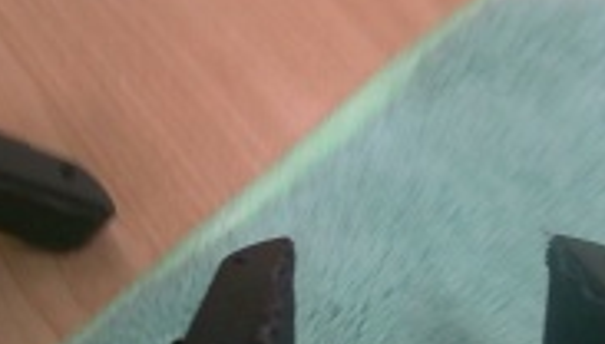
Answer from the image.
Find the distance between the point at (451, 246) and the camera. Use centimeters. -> 14.9
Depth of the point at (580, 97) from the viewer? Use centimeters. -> 16.5
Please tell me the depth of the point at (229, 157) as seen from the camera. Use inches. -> 6.7
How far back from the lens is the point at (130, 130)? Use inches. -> 7.0
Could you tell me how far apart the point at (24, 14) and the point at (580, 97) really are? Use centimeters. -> 14.6
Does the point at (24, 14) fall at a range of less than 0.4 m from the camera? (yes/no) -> yes
